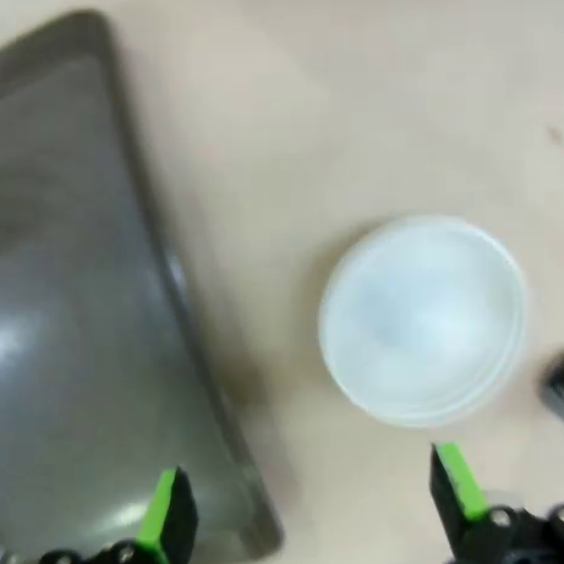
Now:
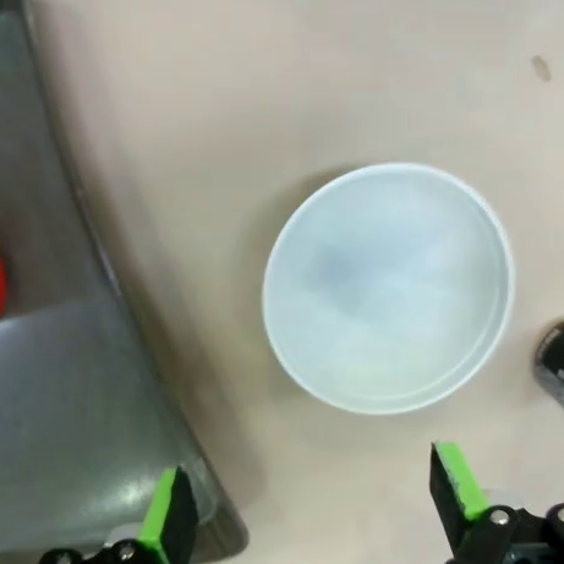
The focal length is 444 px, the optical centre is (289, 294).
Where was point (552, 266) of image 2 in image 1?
[558, 301]
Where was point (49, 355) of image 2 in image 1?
[111, 367]
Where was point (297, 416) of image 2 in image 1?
[335, 429]
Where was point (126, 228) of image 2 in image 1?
[194, 257]
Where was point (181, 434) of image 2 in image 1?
[229, 444]
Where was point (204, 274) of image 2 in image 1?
[262, 301]
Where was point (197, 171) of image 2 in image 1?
[260, 211]
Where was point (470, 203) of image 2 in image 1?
[492, 248]
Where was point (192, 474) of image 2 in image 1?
[236, 481]
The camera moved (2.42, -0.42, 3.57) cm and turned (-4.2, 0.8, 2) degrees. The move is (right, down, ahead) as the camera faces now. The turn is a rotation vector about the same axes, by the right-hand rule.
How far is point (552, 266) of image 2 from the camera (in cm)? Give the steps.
Match in image 1: (558, 301)
Lens distortion: too large to triangulate
Estimated depth ≈ 23.4 cm
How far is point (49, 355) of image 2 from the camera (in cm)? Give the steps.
Match in image 1: (111, 367)
Lens distortion: too large to triangulate
Estimated depth ≈ 23.5 cm
